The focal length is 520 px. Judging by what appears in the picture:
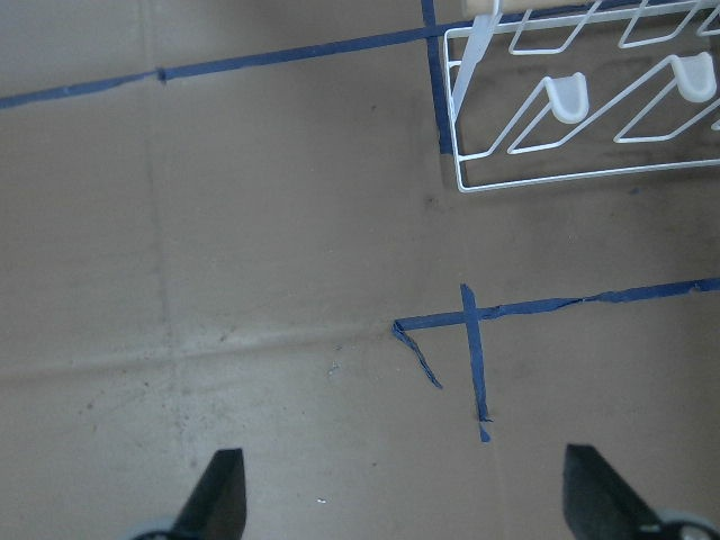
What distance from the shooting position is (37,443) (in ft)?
1.47

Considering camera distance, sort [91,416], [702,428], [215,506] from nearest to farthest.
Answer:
[215,506]
[702,428]
[91,416]

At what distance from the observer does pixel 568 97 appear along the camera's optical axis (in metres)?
0.27

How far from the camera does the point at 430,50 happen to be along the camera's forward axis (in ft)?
1.45

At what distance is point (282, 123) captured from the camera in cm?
44.6

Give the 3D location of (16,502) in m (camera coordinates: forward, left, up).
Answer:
(0.447, 0.298, -0.200)

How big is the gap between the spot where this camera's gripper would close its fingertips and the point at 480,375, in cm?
28.0

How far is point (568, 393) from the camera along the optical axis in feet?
1.38

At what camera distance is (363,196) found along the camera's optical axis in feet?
1.44

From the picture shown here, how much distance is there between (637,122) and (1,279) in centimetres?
55.6

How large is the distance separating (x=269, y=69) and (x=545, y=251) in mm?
278

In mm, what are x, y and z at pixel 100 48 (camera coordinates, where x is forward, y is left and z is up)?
(459, 230, 195)

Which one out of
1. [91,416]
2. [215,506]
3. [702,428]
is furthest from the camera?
[91,416]

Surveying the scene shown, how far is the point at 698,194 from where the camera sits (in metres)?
0.42

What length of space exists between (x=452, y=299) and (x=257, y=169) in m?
0.20

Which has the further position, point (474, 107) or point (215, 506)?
point (474, 107)

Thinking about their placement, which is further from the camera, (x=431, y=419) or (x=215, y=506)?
(x=431, y=419)

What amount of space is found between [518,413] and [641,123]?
0.842 feet

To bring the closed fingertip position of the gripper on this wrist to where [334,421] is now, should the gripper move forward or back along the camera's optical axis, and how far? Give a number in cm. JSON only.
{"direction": "forward", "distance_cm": 27.2}

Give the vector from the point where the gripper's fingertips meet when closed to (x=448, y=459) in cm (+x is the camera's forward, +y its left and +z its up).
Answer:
(26.4, -5.8, -9.6)

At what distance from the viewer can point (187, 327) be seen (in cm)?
44.3

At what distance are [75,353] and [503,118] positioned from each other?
41.3 cm

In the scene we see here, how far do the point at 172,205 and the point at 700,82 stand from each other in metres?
0.38

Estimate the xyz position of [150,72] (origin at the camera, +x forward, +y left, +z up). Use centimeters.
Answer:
(45.5, 18.5, 17.2)

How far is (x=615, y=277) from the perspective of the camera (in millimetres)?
422

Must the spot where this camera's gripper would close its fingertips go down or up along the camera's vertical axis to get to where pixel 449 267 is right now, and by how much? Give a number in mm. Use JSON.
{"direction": "up", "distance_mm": 60}

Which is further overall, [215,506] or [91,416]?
[91,416]
